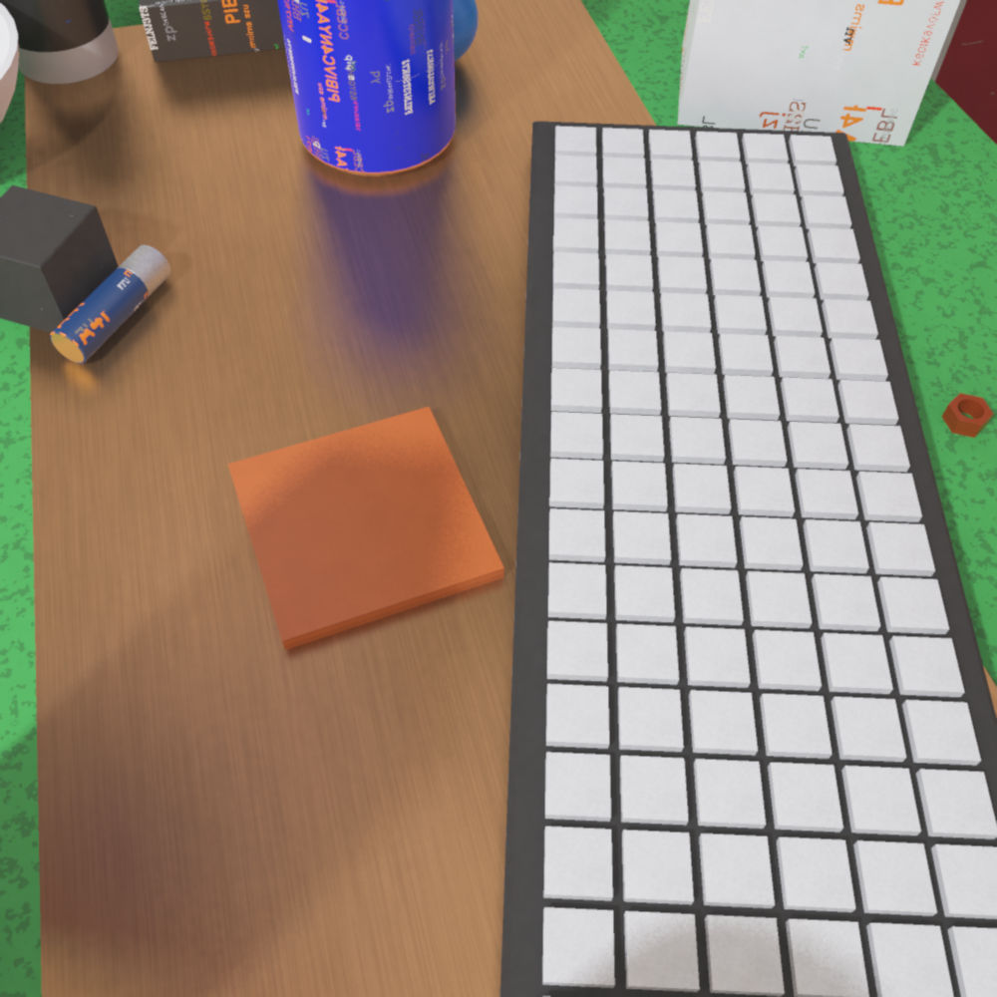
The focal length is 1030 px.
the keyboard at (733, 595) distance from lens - 0.291m
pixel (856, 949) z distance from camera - 0.236m
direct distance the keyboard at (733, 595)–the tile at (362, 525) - 0.113m
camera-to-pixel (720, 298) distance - 0.361m
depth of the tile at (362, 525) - 0.317m
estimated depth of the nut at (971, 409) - 0.352m
